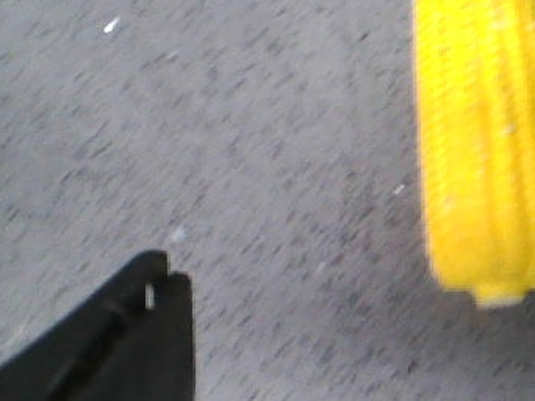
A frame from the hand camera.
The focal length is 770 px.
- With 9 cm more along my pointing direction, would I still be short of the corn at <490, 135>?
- yes
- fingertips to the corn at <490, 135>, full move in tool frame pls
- right by 3.7 cm, down by 3.1 cm, forward by 13.2 cm
